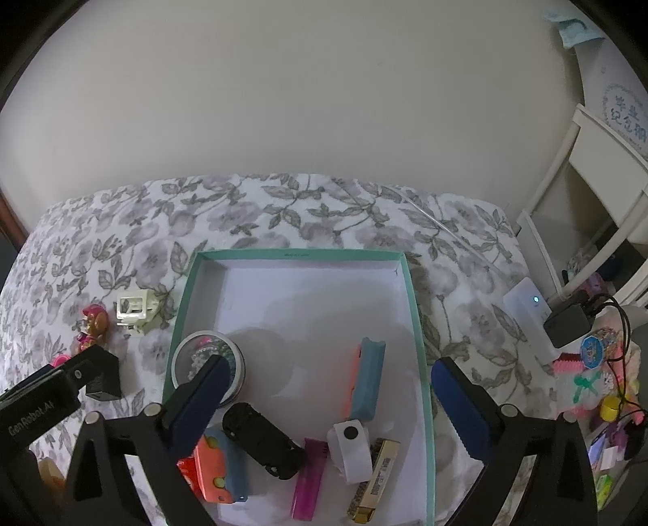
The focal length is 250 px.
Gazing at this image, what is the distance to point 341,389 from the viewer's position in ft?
0.694

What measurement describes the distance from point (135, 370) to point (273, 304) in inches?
7.12

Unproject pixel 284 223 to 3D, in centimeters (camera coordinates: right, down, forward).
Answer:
(-5.8, -8.2, 31.8)

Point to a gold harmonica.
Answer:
(377,478)

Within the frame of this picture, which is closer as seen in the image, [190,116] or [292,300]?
[292,300]

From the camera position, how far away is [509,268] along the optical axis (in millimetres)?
302

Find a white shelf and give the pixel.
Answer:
[600,194]

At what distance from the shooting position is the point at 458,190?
38.7cm

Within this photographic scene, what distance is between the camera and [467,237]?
326 millimetres

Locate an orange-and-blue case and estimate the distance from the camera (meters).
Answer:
(367, 380), 0.177 meters

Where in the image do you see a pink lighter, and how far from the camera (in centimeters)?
(310, 482), 15.7 centimeters

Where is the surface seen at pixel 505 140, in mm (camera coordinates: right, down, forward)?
(299, -245, 288)

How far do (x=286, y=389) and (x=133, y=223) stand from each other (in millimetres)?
368

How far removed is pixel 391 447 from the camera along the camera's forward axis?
16.7 centimetres

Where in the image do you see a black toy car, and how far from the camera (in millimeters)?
(263,441), 161 millimeters

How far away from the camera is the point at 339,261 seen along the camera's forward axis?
271 mm

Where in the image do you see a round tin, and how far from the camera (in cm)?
(199, 351), 19.7 cm

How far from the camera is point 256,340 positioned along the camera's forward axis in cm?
23.2

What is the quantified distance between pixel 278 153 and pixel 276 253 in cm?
21.2

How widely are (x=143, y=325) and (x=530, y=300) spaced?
47.1cm

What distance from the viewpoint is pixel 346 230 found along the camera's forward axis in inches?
12.38

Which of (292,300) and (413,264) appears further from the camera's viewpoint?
(413,264)
